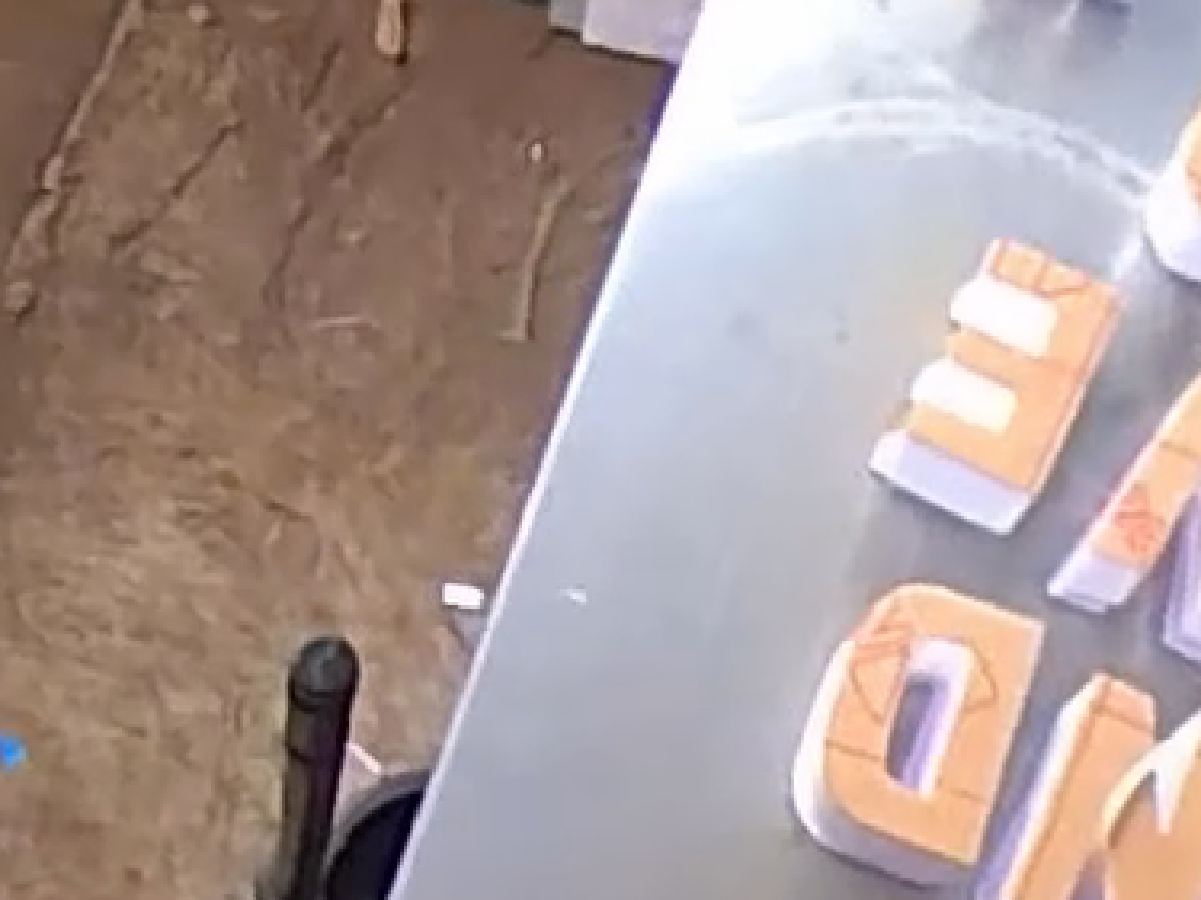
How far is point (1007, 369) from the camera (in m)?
0.72
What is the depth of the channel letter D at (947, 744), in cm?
69.7
